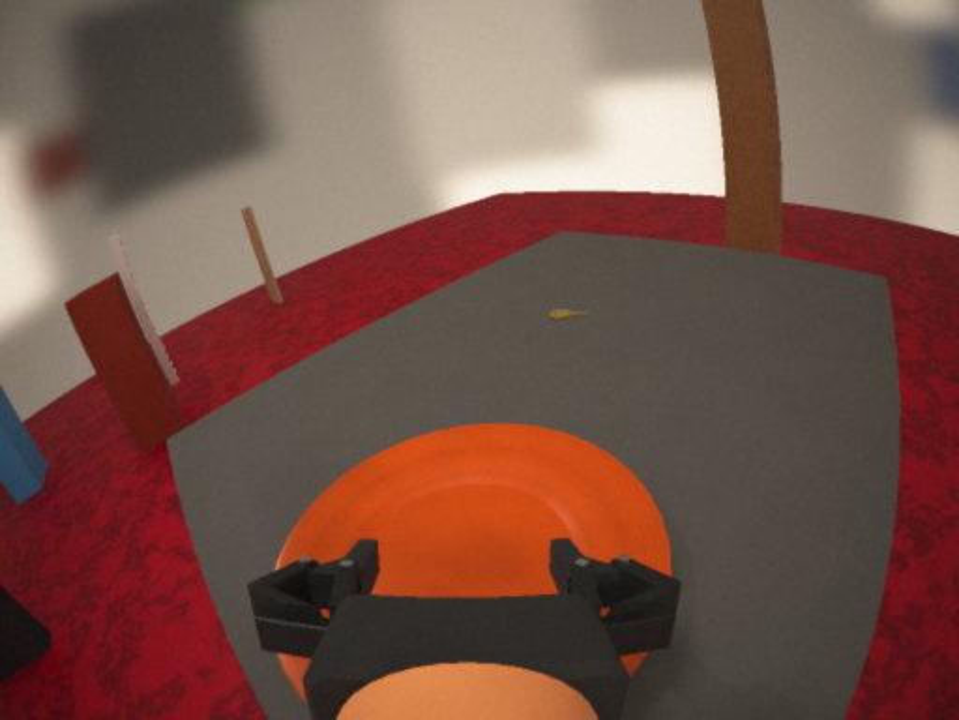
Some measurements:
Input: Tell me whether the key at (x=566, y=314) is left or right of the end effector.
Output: right
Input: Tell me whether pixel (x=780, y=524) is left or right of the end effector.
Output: right
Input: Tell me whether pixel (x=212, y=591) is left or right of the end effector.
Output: left
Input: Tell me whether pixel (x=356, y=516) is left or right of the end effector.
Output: left
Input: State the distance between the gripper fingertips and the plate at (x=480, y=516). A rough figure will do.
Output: around 9 centimetres
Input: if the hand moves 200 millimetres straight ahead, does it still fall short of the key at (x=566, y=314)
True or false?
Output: true
